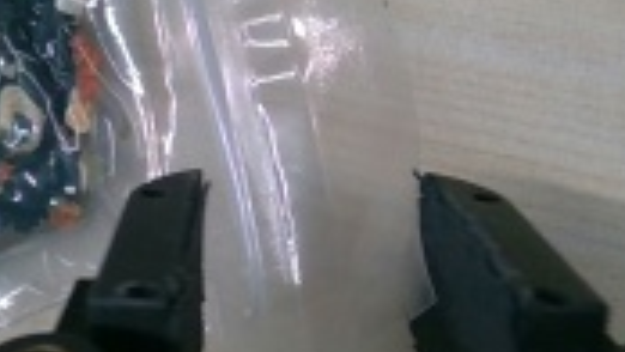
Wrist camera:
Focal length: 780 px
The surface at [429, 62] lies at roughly 13.1 cm from the camera.
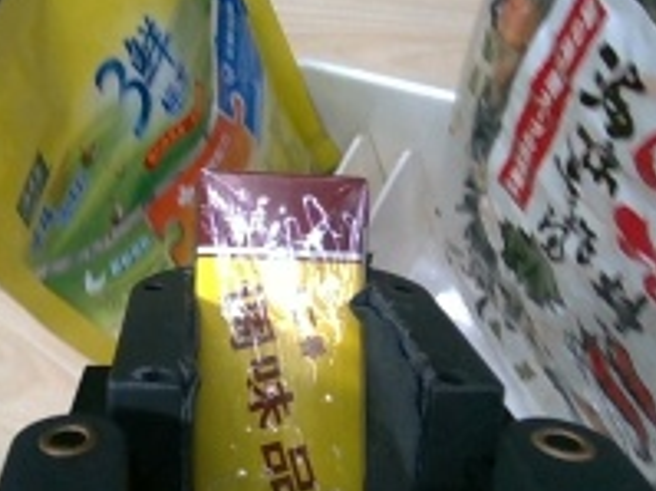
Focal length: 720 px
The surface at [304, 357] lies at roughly 9.6 cm from the camera.
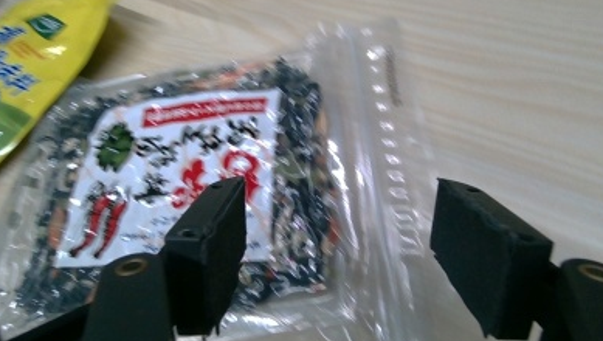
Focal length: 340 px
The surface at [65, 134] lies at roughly 21.9 cm from the camera.
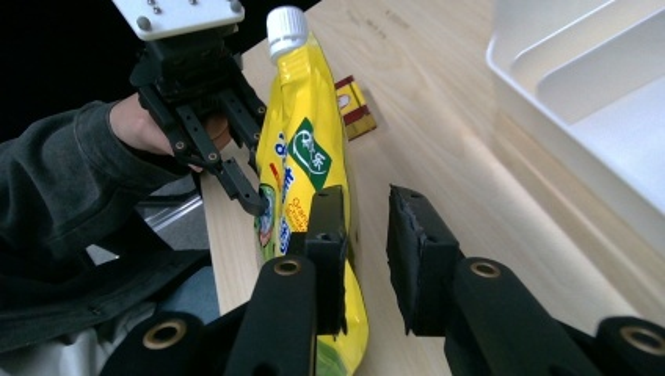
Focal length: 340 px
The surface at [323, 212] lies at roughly 8.7 cm from the camera.
